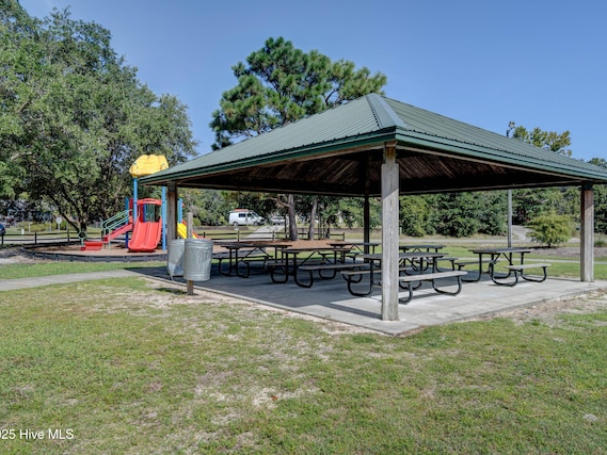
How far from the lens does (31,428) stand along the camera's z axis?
3.07m

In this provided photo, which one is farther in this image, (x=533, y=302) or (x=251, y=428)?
(x=533, y=302)

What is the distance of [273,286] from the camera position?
9.61 meters

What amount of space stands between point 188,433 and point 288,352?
1856 millimetres

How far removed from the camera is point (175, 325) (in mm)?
5996

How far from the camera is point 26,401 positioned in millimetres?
3518

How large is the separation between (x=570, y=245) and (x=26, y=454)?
28226 mm

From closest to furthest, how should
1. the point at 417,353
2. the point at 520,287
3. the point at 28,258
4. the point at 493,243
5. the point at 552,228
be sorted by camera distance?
the point at 417,353
the point at 520,287
the point at 28,258
the point at 552,228
the point at 493,243

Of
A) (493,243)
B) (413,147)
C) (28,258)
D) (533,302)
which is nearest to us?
(413,147)

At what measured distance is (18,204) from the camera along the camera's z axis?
2771 centimetres

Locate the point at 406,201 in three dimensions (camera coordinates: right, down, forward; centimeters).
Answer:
(876, -217, 3635)

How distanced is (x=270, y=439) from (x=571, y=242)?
31277 mm

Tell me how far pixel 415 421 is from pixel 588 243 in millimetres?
9094

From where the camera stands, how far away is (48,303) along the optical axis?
306 inches

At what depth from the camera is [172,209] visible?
457 inches

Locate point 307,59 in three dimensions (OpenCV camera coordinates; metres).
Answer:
(0.24, -9.21, 23.66)

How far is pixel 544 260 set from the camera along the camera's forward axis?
1588cm

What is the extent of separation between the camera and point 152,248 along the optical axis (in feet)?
60.1

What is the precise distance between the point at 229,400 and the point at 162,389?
648 millimetres

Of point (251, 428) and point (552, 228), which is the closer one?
point (251, 428)

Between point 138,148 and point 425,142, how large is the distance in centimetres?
1999

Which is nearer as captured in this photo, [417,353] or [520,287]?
[417,353]

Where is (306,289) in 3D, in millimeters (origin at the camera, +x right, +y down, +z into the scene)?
(70, 1298, 9097)
